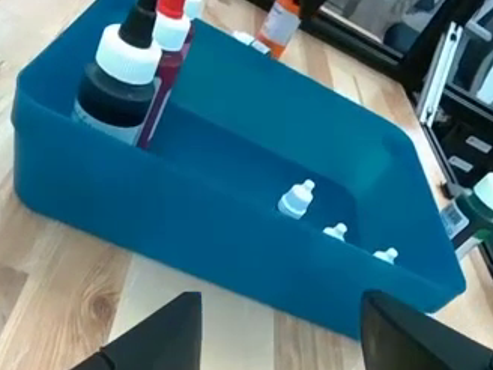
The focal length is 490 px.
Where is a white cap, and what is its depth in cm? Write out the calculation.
Location: (128, 62)
Edge pixels: (100, 42), (155, 70)
Apparent size = √((155 − 100)² + (70 − 42)²) = 62 px
Physical size ≈ 2.6 cm
Depth = focal length × physical size / apparent size = 490 × 2.6 / 62 = 20.5 cm
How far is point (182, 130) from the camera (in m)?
0.376
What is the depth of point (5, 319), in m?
0.209
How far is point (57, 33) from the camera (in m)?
0.388
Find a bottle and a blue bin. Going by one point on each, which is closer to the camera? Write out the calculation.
Bottle: at (114, 89), depth ≈ 22.1 cm
Blue bin: at (259, 130), depth ≈ 40.6 cm
Comparison: 22.1 < 40.6
Answer: bottle
